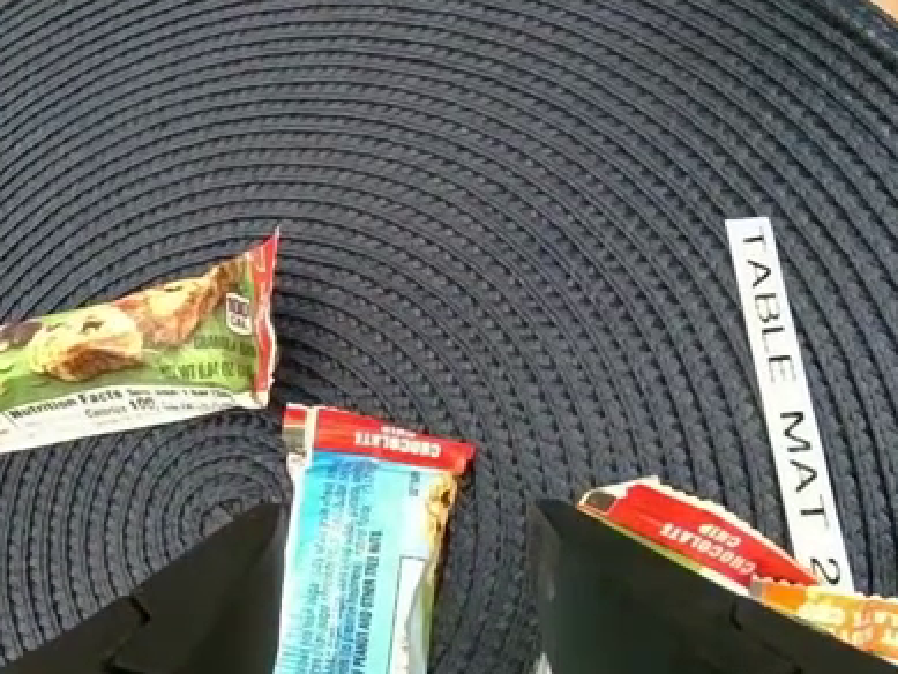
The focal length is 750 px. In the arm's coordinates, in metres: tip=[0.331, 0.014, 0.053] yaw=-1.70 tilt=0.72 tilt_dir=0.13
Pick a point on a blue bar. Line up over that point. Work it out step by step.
Blue bar: at (361, 610)
Spot straight below the gripper: (445, 578)
Gap right in the image ~ -0.016 m
Gap up in the image ~ -0.007 m
Image right, in the arm's axes = (cos(yaw), sin(yaw)) = (cos(-1.70), sin(-1.70)) = (-0.129, -0.992)
Image up, in the arm's axes = (-sin(yaw), cos(yaw)) = (0.992, -0.129)
Move = gap right * image right + gap up * image up = -0.016 * (-0.129, -0.992) + (-0.007) * (0.992, -0.129) = (-0.005, 0.017) m
New position = tip + move = (0.331, 0.014) + (-0.005, 0.017) = (0.326, 0.031) m
Length of the move = sqrt((-0.005)**2 + 0.017**2) = 0.018 m
Lined up before moving (within 0.02 m)? 0.018 < 0.02, so yes
